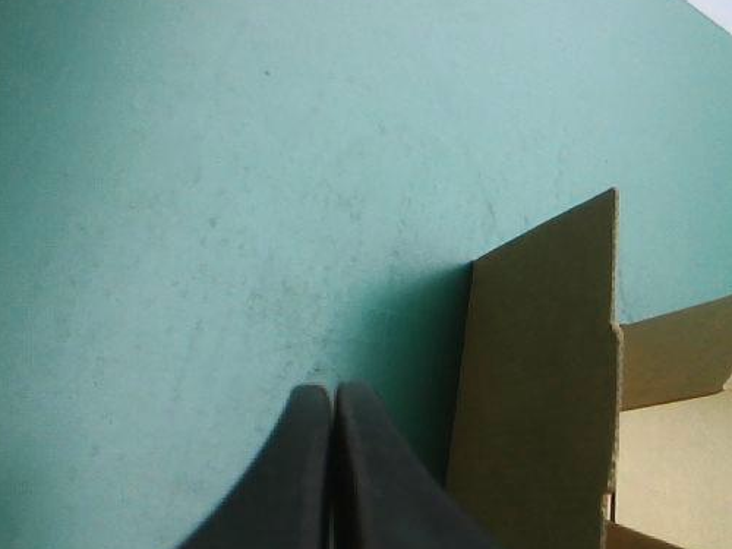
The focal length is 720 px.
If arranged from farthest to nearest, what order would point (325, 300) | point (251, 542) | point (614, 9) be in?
point (614, 9), point (325, 300), point (251, 542)

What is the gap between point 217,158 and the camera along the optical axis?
32.5 centimetres

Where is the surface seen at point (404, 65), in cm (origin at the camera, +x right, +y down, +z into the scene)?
(2.2, -11.7, 40.2)

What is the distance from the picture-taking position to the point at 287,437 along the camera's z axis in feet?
0.318

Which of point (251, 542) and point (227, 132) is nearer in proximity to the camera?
point (251, 542)

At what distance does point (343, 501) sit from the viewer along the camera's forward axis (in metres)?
0.099

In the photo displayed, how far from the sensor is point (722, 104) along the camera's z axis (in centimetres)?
56.6

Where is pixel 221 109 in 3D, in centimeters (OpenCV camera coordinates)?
(-6.7, -7.7, 33.3)

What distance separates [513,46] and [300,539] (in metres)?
0.429

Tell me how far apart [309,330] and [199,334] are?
0.051 m

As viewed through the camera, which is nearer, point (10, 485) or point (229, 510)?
point (229, 510)

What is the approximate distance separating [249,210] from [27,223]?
0.308ft

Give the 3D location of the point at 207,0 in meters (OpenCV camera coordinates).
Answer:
(-0.077, -0.133, 0.345)

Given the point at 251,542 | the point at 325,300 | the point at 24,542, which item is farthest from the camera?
the point at 325,300

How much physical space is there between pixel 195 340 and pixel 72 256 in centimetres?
5.9

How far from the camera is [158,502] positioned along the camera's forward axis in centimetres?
27.3

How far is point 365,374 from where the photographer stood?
13.18 inches

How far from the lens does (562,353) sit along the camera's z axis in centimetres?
28.6

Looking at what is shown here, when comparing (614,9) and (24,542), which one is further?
(614,9)

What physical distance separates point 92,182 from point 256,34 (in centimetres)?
11.9

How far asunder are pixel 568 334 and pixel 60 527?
0.654ft

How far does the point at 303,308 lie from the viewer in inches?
12.87

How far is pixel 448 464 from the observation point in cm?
34.4
